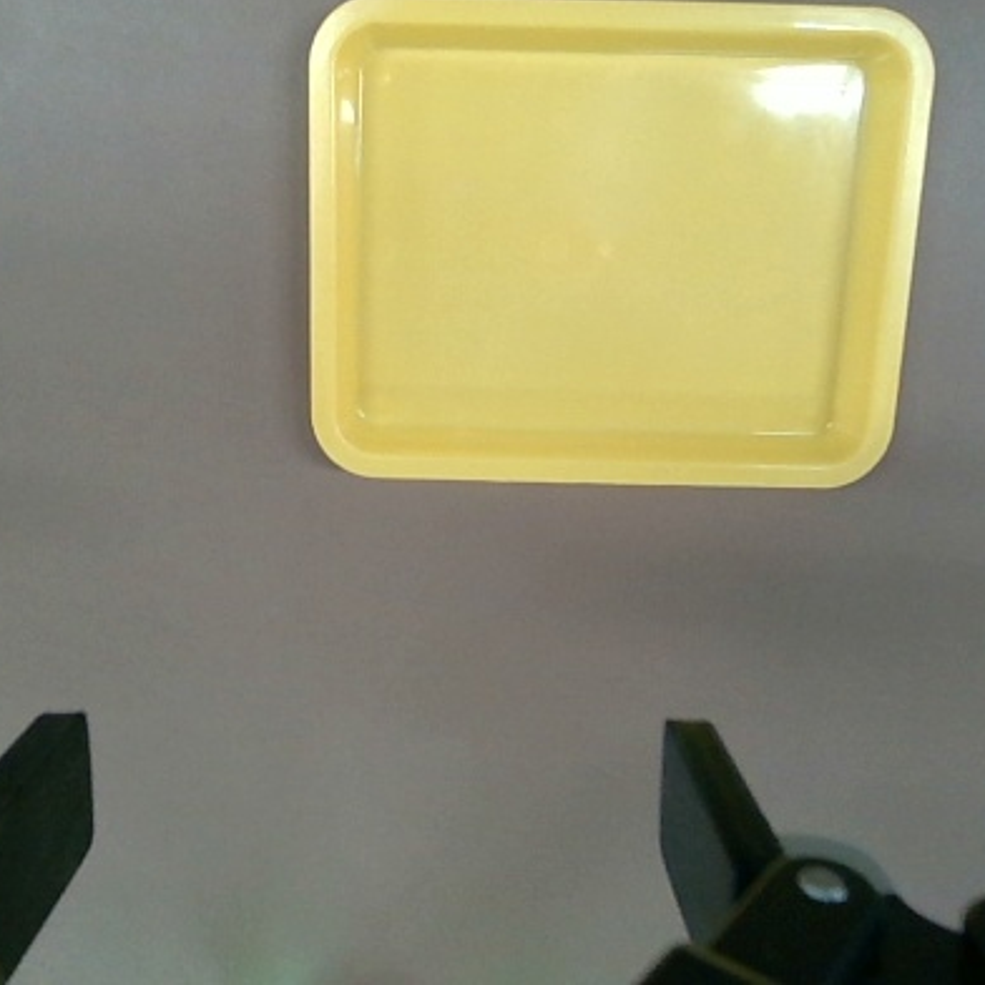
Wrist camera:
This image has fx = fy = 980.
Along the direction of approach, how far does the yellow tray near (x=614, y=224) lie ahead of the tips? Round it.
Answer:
Ignoring sideways offset, the yellow tray near (x=614, y=224) is ahead of the fingertips along the approach axis by 41 cm.
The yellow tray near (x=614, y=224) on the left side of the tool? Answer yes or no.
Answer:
No.
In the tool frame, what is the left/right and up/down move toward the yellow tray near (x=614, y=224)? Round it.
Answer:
The alignment correction needed for the yellow tray near (x=614, y=224) in the end effector's frame is 11 cm right and 11 cm up.
